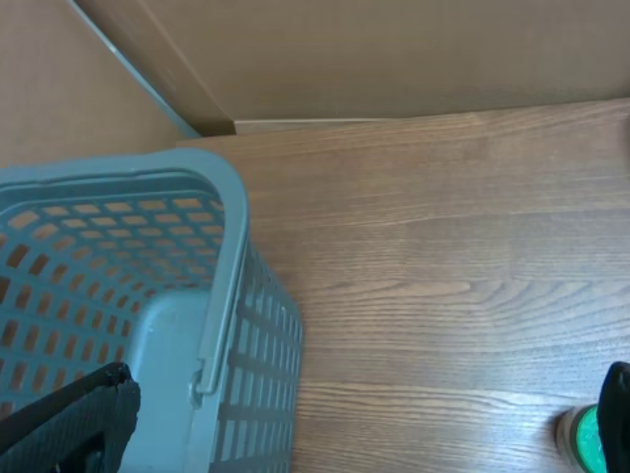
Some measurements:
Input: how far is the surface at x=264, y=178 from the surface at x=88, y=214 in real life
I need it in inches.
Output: 11.7 inches.
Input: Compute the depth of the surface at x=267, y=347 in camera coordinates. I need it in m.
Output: 0.381 metres.
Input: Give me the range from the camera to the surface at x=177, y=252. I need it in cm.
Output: 48.2 centimetres.
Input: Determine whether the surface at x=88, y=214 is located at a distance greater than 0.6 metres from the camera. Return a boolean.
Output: False
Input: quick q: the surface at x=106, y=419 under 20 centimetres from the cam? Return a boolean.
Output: True
